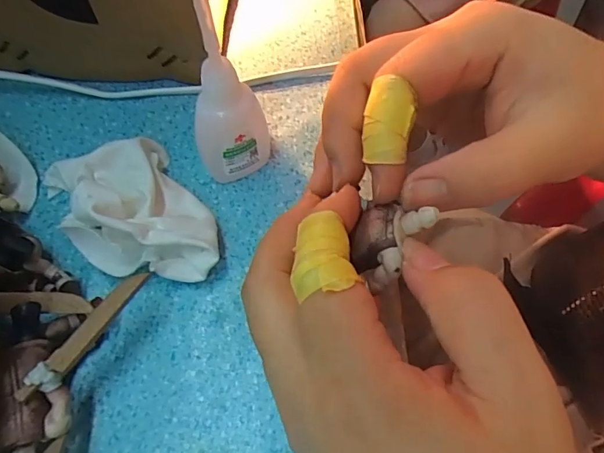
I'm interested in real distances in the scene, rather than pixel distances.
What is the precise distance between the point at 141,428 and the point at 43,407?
0.04 meters

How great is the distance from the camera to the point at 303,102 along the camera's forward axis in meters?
0.26

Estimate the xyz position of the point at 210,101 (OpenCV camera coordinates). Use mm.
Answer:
(-39, -53, 190)

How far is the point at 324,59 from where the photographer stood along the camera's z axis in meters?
0.27

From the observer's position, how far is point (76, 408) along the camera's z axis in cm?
17.8

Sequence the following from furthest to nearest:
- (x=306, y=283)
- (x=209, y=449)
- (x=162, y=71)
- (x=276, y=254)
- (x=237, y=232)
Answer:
1. (x=162, y=71)
2. (x=237, y=232)
3. (x=209, y=449)
4. (x=276, y=254)
5. (x=306, y=283)

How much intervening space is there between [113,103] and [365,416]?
0.23m

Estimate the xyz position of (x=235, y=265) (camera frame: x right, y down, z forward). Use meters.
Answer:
(-0.031, 0.018, 0.209)

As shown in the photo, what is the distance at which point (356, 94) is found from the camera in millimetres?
164

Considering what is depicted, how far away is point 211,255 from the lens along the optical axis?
19.5 cm

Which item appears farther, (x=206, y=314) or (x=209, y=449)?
(x=206, y=314)

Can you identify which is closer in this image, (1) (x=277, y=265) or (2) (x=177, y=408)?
(1) (x=277, y=265)

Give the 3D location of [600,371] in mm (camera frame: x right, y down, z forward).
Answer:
(180, 87, 270)

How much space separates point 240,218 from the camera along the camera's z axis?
0.22 m

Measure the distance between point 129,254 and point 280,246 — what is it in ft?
0.27

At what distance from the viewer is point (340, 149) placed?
161 millimetres

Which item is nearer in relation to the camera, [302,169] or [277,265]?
[277,265]

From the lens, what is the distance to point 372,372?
0.362ft

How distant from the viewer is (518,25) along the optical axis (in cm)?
14.8

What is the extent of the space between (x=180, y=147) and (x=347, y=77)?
0.376 feet

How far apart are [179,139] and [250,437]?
0.16 meters

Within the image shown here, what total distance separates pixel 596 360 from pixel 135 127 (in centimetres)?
30.6

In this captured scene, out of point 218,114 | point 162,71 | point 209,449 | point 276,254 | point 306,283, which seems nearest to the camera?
point 306,283
